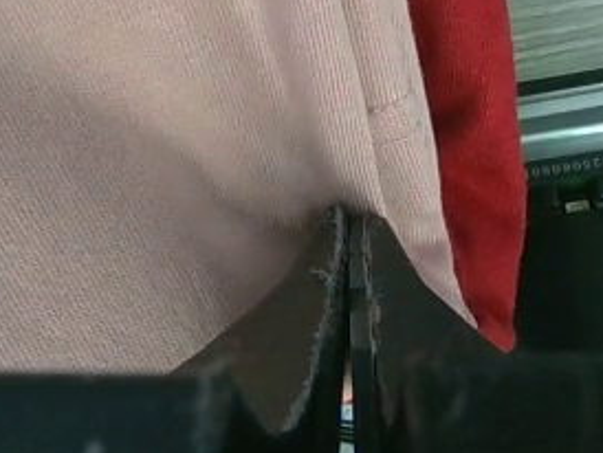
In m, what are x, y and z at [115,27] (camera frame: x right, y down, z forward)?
(-0.031, -0.033, 0.142)

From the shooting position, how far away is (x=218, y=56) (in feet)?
0.470

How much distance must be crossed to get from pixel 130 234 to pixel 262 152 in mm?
27

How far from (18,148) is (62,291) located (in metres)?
0.025

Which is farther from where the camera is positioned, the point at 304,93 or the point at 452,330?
the point at 304,93

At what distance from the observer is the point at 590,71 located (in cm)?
23.8

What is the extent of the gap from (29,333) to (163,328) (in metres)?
0.022

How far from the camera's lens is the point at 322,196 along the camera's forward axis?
14.9 cm

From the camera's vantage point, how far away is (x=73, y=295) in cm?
15.3

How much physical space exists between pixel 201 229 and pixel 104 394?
4.79 inches

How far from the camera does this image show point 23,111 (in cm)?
14.3

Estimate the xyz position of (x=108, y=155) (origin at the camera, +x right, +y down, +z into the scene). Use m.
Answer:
(-0.032, -0.012, 0.148)

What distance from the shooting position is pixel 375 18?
135 mm

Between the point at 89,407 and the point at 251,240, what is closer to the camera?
the point at 89,407

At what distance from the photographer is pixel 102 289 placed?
6.06 inches

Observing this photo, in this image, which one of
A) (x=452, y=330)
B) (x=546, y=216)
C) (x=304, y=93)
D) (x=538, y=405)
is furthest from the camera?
(x=546, y=216)

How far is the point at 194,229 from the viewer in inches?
6.13

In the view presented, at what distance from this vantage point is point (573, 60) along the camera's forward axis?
23.5 cm

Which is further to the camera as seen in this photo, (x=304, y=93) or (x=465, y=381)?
(x=304, y=93)

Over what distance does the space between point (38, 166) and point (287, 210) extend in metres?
0.042

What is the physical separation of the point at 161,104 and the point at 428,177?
48 millimetres

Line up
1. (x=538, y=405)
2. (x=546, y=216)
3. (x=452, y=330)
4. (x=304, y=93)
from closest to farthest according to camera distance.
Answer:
(x=538, y=405)
(x=452, y=330)
(x=304, y=93)
(x=546, y=216)

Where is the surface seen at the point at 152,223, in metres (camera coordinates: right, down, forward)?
(-0.026, -0.001, 0.153)
